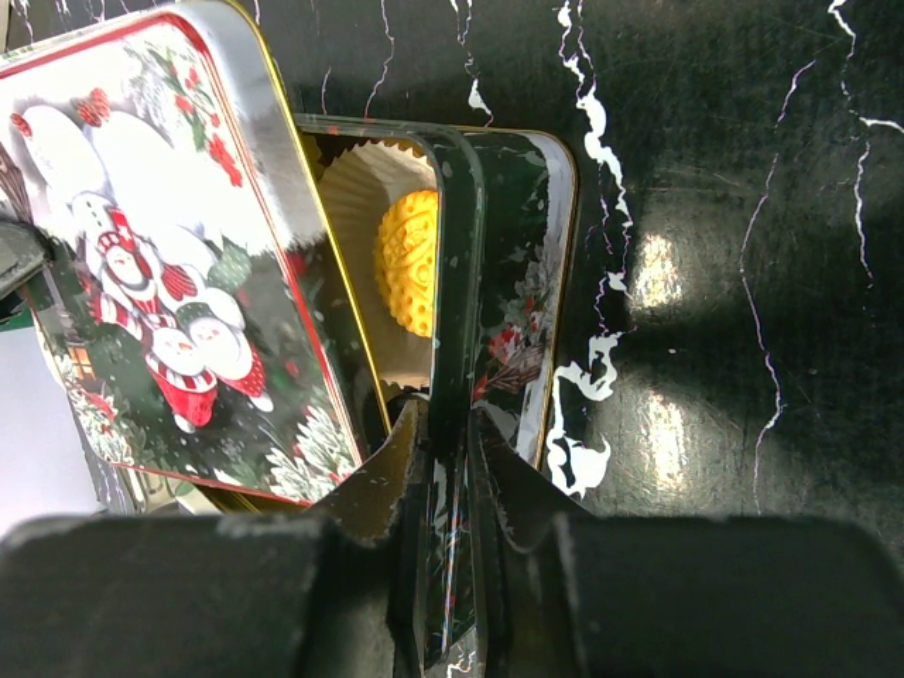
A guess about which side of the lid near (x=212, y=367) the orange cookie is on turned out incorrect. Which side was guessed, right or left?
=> left
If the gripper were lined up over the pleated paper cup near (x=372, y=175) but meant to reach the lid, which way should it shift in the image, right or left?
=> left
